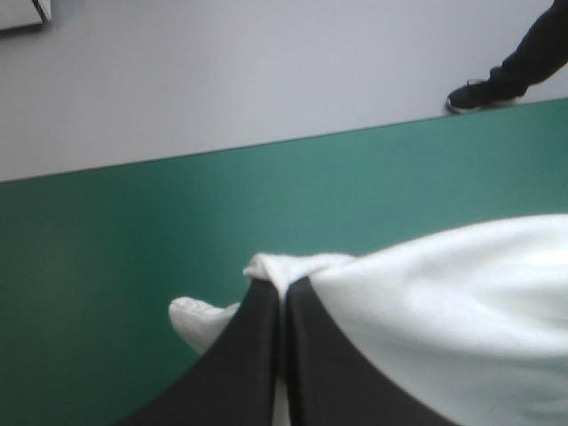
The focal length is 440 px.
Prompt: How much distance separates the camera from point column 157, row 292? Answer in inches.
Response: 19.0 inches.

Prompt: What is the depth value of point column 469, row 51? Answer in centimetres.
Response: 174.7 centimetres.

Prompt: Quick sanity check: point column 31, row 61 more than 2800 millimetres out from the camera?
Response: Nope.

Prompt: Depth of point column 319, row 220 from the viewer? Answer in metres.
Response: 0.530 metres.

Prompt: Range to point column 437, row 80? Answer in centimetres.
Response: 167.0 centimetres.

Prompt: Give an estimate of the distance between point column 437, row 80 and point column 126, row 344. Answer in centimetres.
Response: 154.3 centimetres.

